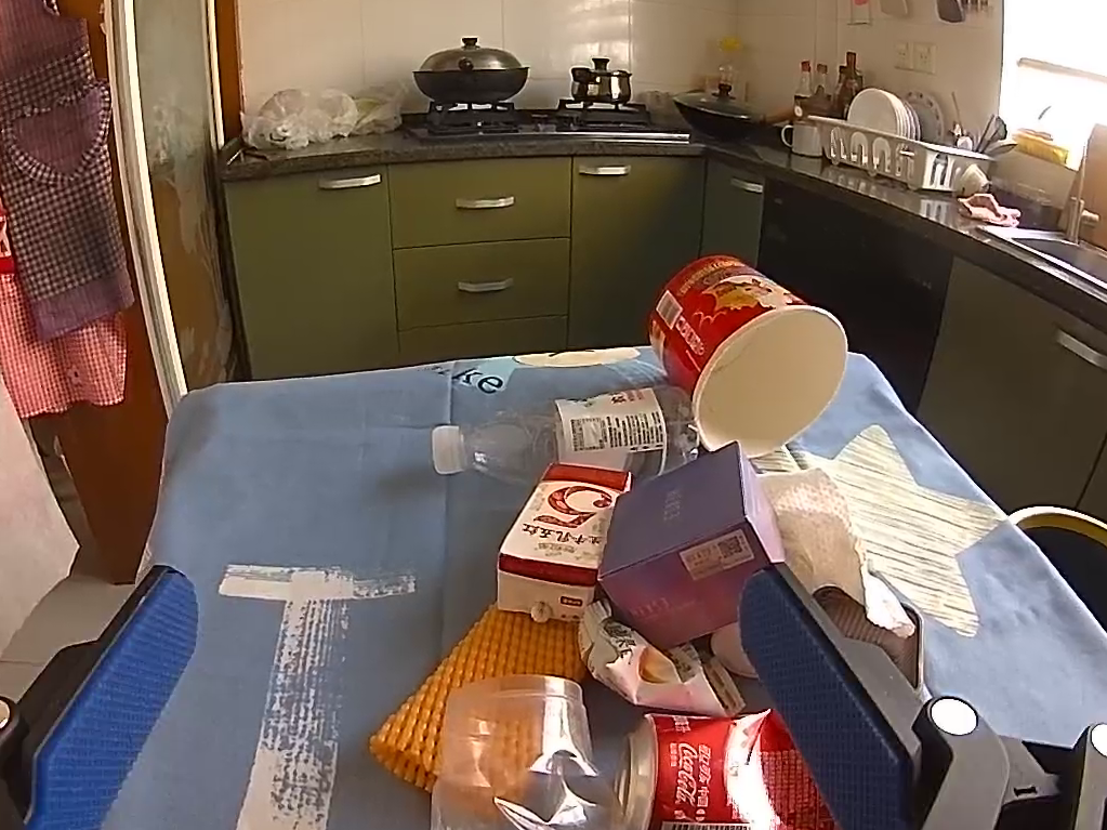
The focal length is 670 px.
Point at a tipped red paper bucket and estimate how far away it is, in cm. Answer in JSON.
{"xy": [756, 359], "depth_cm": 43.1}
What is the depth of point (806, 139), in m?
1.503
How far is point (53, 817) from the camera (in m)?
0.058
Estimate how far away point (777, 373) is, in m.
0.445
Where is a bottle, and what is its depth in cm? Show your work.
Position in the image: (574, 437)
Edges: (434, 464), (693, 425)
Size in the image = sqrt((693 - 434)^2 + (464 - 425)^2) = 262 px
Real size ≈ 17.8 cm
Distance from the camera = focal length * real size / size in the image = 670 * 17.8 / 262 = 45.5 cm
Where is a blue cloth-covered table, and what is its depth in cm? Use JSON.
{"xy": [249, 501], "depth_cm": 43.4}
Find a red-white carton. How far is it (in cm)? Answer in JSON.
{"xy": [562, 540], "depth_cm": 32.9}
